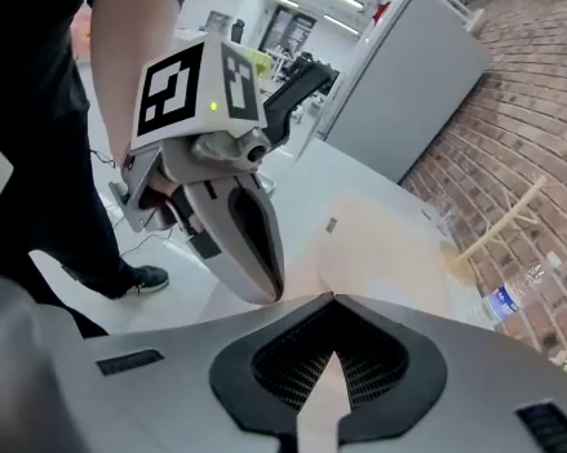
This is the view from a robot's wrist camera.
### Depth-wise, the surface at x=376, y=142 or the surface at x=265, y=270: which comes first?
surface at x=265, y=270

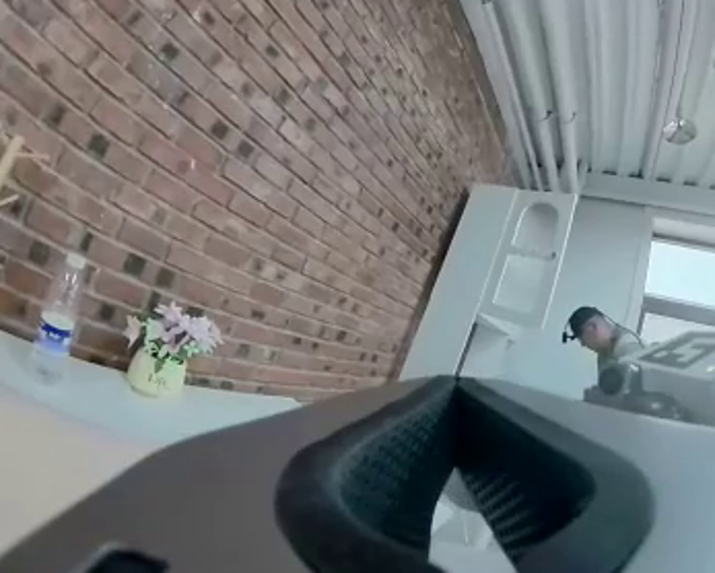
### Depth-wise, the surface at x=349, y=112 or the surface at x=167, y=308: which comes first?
surface at x=167, y=308

